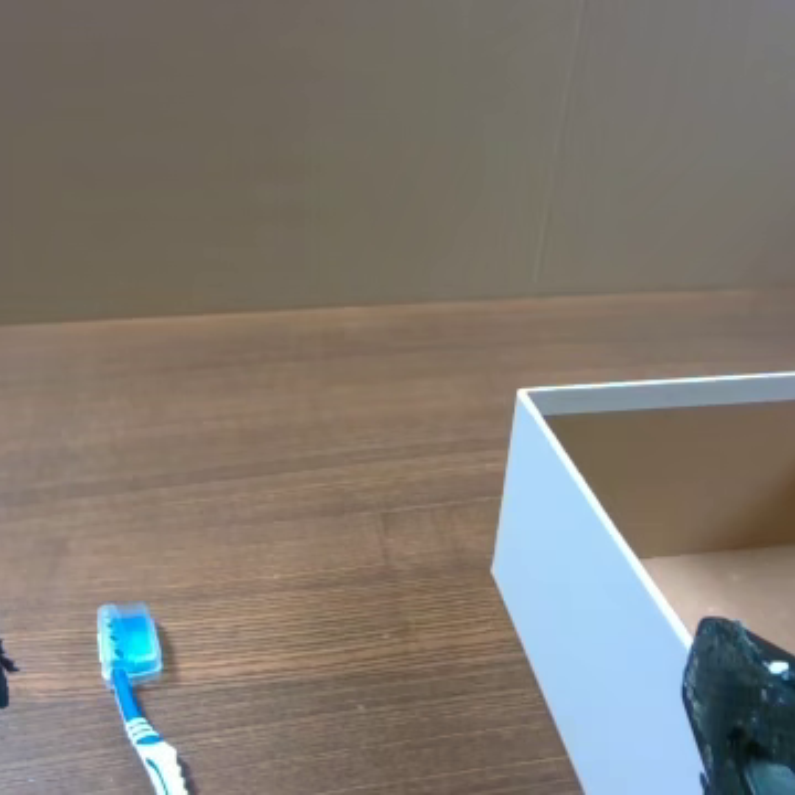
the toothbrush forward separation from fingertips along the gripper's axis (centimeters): 14
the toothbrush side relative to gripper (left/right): left
